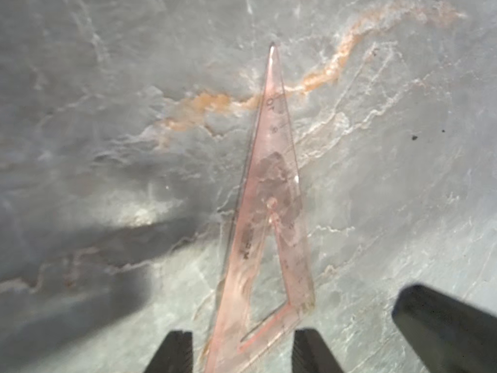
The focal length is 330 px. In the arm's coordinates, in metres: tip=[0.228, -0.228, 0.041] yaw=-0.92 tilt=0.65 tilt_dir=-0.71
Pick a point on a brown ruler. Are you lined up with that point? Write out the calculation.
Brown ruler: at (270, 202)
Where the gripper would land if lowered straight down: (191, 294)
Offset right in the picture ≈ 0.034 m
Offset up in the picture ≈ 0.023 m
Picture right, in the arm's axes = (cos(yaw), sin(yaw)) = (cos(-0.92), sin(-0.92)) = (0.606, -0.796)
Picture up, in the arm's axes = (-sin(yaw), cos(yaw)) = (0.796, 0.606)
Move = offset right × picture right + offset up × picture up = 0.034 × (0.606, -0.796) + 0.023 × (0.796, 0.606) = (0.039, -0.013) m
Target = tip + move = (0.228, -0.228) + (0.039, -0.013) = (0.267, -0.241) m
Distance to move = √(0.039² + (-0.013)²) = 0.041 m
Lined up (within 0.02 m)? 0.041 ≥ 0.02, so no
